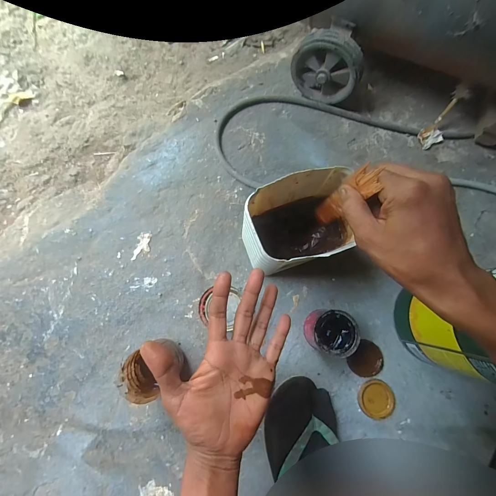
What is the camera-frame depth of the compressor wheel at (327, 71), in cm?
51.4
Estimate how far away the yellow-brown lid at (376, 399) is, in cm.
46.4
